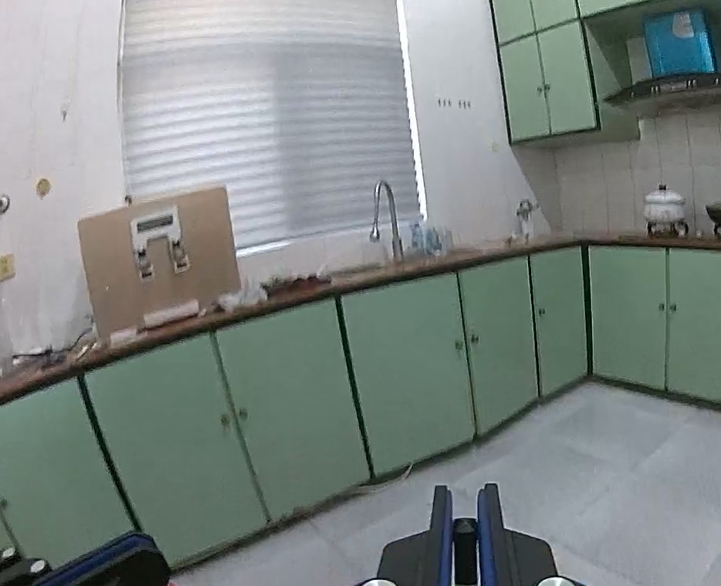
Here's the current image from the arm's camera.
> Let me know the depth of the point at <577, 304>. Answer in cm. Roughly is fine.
225 cm
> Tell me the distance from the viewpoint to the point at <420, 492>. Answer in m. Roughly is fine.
1.63 m
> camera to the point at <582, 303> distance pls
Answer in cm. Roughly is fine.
227 cm
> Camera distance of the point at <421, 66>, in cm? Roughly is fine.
238 cm
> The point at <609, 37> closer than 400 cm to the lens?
Yep
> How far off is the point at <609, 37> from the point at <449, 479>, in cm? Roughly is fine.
251 cm
